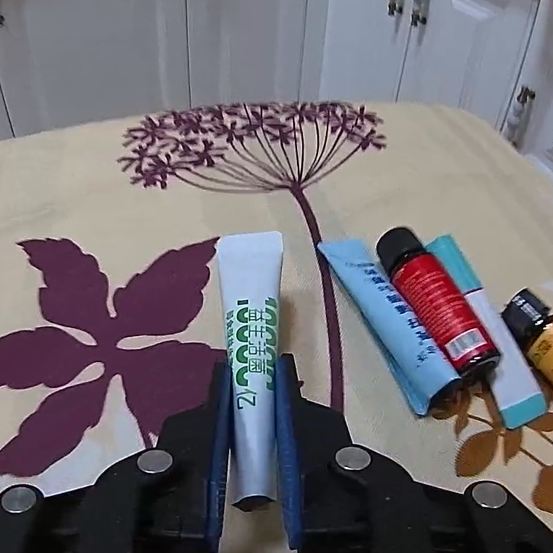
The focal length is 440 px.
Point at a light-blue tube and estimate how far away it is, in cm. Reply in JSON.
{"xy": [424, 374], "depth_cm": 13.8}
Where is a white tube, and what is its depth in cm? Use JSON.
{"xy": [247, 257], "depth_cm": 15.1}
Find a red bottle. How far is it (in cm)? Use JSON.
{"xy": [416, 273], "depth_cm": 16.5}
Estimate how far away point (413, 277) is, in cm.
16.5
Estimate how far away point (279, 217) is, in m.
0.213
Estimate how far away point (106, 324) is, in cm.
16.9
